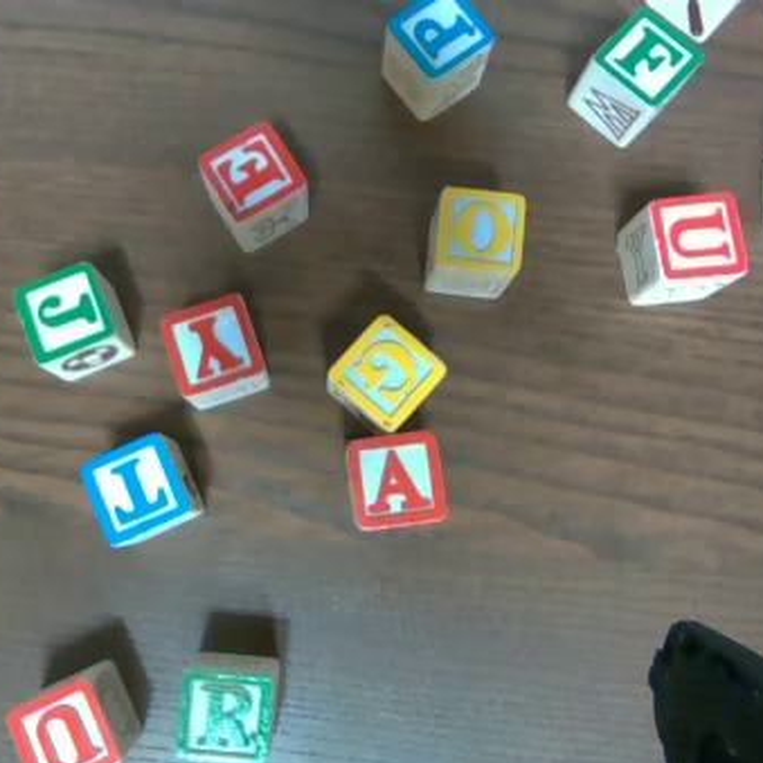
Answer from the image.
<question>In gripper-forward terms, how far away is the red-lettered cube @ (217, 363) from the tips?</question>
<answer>16.0 cm more.</answer>
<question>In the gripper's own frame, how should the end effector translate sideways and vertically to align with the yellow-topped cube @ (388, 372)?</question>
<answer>Move the gripper 3.2 cm right and 2.7 cm down.</answer>
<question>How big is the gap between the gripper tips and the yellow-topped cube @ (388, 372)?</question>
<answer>Distance is 16.2 cm.</answer>
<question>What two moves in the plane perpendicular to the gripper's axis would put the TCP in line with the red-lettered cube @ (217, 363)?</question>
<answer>Aligning the claw with the red-lettered cube @ (217, 363) in the tool frame takes 2.6 cm left and 2.5 cm down.</answer>
